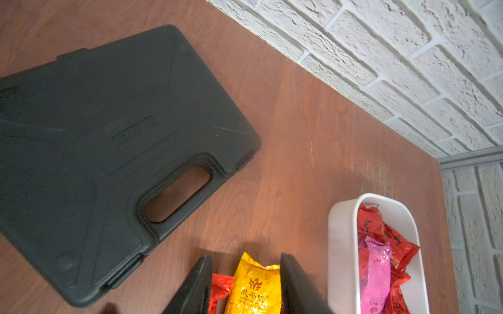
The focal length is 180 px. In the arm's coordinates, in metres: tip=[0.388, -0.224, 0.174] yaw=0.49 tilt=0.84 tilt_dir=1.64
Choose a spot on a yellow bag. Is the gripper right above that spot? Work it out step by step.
Yellow bag: at (255, 293)
Going straight down, the gripper lands at: (198, 234)
Offset right in the picture ~ 0.065 m
Offset up in the picture ~ -0.063 m
Picture right, in the arm's axes = (cos(yaw), sin(yaw)) = (cos(0.49), sin(0.49)) = (0.882, 0.471)
Picture up, in the arm's axes = (-sin(yaw), cos(yaw)) = (-0.471, 0.882)
Move = offset right * picture right + offset up * picture up = 0.065 * (0.882, 0.471) + (-0.063) * (-0.471, 0.882) = (0.087, -0.025) m
Goal = tip + move = (0.388, -0.224) + (0.087, -0.025) = (0.475, -0.249) m
Distance to move = sqrt(0.087**2 + (-0.025)**2) = 0.091 m
Lined up (within 0.02 m)? 0.091 >= 0.02, so no
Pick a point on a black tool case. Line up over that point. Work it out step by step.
Black tool case: at (123, 113)
Going straight down, the gripper lands at: (198, 234)
Offset right in the picture ~ -0.093 m
Offset up in the picture ~ 0.115 m
Picture right, in the arm's axes = (cos(yaw), sin(yaw)) = (cos(0.49), sin(0.49)) = (0.882, 0.471)
Picture up, in the arm's axes = (-sin(yaw), cos(yaw)) = (-0.471, 0.882)
Move = offset right * picture right + offset up * picture up = -0.093 * (0.882, 0.471) + 0.115 * (-0.471, 0.882) = (-0.136, 0.058) m
Goal = tip + move = (0.388, -0.224) + (-0.136, 0.058) = (0.252, -0.166) m
Distance to move = sqrt((-0.136)**2 + 0.058**2) = 0.148 m
Lined up before moving (within 0.02 m)? 0.148 >= 0.02, so no
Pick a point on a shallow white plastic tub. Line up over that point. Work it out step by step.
Shallow white plastic tub: at (343, 238)
Going straight down, the gripper lands at: (198, 234)
Offset right in the picture ~ 0.214 m
Offset up in the picture ~ -0.011 m
Picture right, in the arm's axes = (cos(yaw), sin(yaw)) = (cos(0.49), sin(0.49)) = (0.882, 0.471)
Picture up, in the arm's axes = (-sin(yaw), cos(yaw)) = (-0.471, 0.882)
Move = offset right * picture right + offset up * picture up = 0.214 * (0.882, 0.471) + (-0.011) * (-0.471, 0.882) = (0.194, 0.091) m
Goal = tip + move = (0.388, -0.224) + (0.194, 0.091) = (0.582, -0.133) m
Distance to move = sqrt(0.194**2 + 0.091**2) = 0.214 m
Lined up before moving (within 0.02 m)? 0.214 >= 0.02, so no
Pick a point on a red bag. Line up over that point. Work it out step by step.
Red bag: at (222, 282)
Going straight down, the gripper lands at: (198, 234)
Offset right in the picture ~ 0.027 m
Offset up in the picture ~ -0.049 m
Picture right, in the arm's axes = (cos(yaw), sin(yaw)) = (cos(0.49), sin(0.49)) = (0.882, 0.471)
Picture up, in the arm's axes = (-sin(yaw), cos(yaw)) = (-0.471, 0.882)
Move = offset right * picture right + offset up * picture up = 0.027 * (0.882, 0.471) + (-0.049) * (-0.471, 0.882) = (0.047, -0.031) m
Goal = tip + move = (0.388, -0.224) + (0.047, -0.031) = (0.435, -0.255) m
Distance to move = sqrt(0.047**2 + (-0.031)**2) = 0.056 m
Lined up before moving (within 0.02 m)? 0.056 >= 0.02, so no
